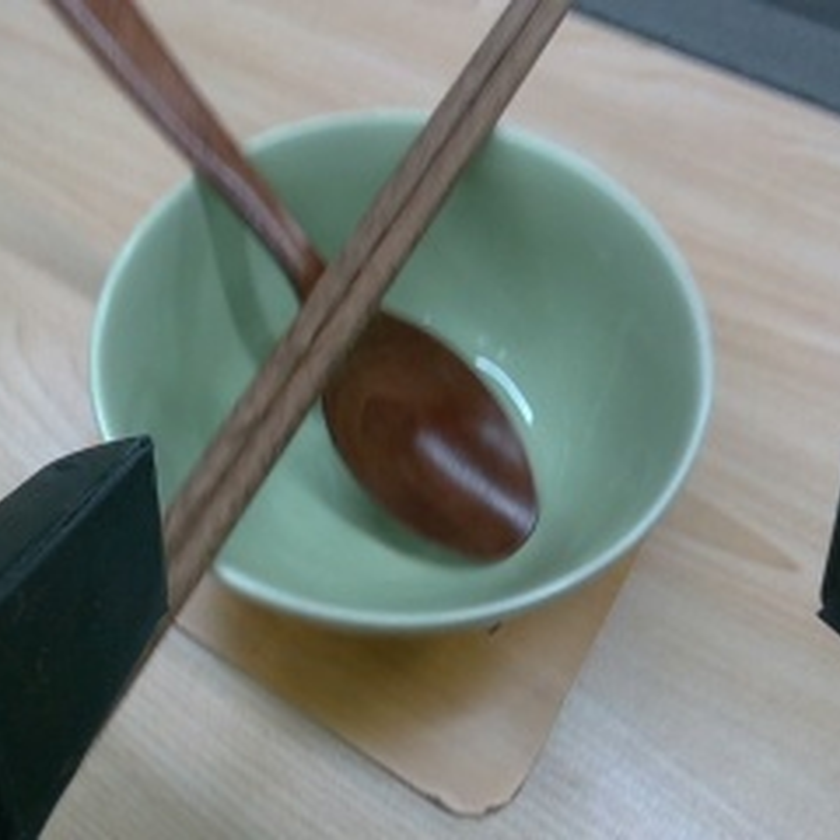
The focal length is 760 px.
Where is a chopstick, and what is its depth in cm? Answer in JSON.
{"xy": [260, 428], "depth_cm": 13.3}
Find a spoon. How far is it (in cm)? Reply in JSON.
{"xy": [418, 425], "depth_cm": 17.7}
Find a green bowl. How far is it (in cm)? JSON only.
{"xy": [547, 285], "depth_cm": 19.3}
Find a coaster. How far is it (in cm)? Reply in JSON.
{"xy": [439, 701], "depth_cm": 17.8}
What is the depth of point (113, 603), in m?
0.077
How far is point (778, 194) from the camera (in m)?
0.271
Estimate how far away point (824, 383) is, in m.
0.232
